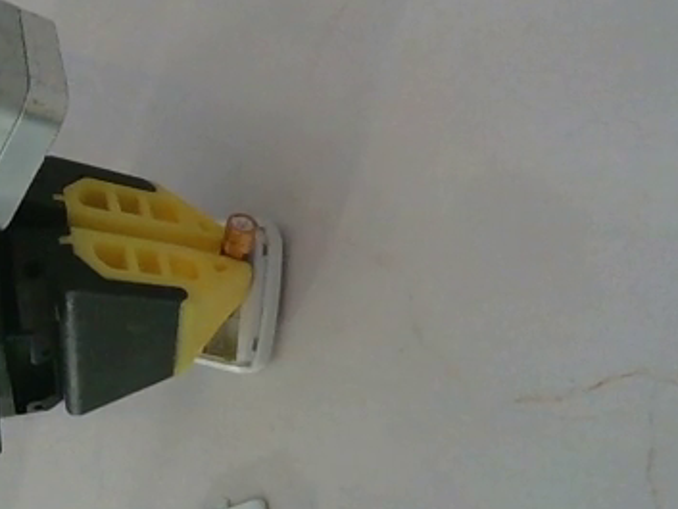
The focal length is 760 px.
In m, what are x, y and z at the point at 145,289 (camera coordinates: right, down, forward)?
(-0.055, 0.010, 0.211)

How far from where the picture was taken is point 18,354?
8.41 inches

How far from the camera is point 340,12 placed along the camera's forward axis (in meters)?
0.263

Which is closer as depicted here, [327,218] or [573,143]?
[573,143]

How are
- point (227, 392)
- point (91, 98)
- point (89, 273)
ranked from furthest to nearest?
point (91, 98), point (227, 392), point (89, 273)

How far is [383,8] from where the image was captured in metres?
0.248

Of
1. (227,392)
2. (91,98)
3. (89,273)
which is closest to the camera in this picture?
(89,273)

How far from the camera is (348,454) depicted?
9.43 inches

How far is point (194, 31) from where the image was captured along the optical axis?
327mm

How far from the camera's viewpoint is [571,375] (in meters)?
0.190

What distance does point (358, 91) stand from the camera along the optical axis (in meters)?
0.253

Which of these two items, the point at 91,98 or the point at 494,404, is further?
the point at 91,98

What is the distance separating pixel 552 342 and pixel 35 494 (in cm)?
31.1

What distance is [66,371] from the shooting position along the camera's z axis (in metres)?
0.217

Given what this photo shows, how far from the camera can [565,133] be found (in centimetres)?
19.8

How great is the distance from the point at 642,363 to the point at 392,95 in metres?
0.113

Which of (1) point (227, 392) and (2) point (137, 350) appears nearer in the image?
(2) point (137, 350)

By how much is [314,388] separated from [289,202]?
0.219 ft

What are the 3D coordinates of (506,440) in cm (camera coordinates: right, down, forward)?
(4.4, 4.9, 20.2)

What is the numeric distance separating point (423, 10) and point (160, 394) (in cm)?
18.9

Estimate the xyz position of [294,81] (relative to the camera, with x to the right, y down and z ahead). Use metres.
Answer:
(-0.016, -0.064, 0.277)

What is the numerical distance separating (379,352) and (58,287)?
9.7cm

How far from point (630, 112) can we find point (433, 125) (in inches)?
2.39
